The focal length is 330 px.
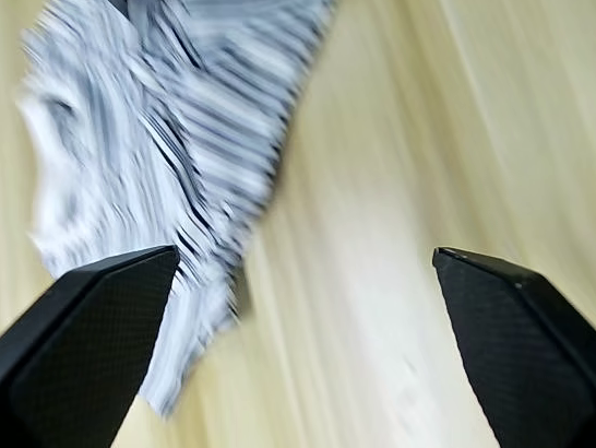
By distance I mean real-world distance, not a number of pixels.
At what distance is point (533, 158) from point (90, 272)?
0.169 metres

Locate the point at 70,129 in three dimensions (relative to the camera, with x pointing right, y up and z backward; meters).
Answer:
(-0.220, 0.091, -0.336)

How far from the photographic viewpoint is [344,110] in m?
0.193

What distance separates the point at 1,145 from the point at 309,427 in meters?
0.482

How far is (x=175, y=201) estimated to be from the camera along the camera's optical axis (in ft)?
0.830

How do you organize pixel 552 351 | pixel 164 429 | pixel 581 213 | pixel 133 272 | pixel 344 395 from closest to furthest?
1. pixel 552 351
2. pixel 133 272
3. pixel 581 213
4. pixel 344 395
5. pixel 164 429

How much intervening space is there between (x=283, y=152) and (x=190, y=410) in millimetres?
187

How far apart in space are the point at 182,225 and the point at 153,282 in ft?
0.554

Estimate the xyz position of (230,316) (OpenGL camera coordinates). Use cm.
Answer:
(-4.4, -6.1, -21.8)

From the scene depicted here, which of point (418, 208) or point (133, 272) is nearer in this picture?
point (133, 272)

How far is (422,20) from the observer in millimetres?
175

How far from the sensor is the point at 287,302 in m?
0.199

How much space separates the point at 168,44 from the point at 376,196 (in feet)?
0.682

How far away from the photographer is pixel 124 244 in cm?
28.0

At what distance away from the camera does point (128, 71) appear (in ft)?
0.965

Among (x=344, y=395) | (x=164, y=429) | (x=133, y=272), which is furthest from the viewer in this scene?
(x=164, y=429)

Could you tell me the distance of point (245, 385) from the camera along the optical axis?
0.208 metres

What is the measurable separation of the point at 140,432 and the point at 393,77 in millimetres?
301

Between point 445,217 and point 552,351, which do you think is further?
point 445,217

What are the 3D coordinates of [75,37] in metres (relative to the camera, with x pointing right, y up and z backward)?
(-0.220, 0.185, -0.347)

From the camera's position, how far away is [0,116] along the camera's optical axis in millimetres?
429

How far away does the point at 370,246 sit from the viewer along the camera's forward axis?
0.580ft

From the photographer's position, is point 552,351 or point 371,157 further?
point 371,157
